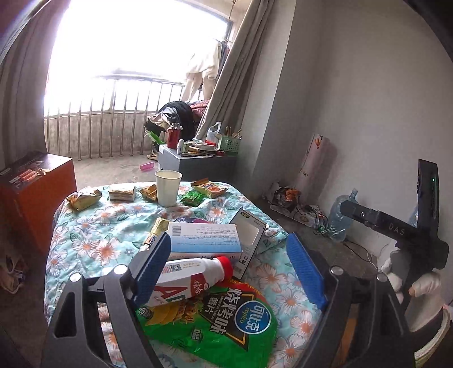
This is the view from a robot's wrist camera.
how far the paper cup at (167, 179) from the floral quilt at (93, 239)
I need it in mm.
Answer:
Around 221 mm.
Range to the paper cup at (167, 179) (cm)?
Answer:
About 39.7 cm from the camera.
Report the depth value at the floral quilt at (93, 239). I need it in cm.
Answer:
26.4 cm or so.
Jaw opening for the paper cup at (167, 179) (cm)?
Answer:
Probably around 5.5 cm.
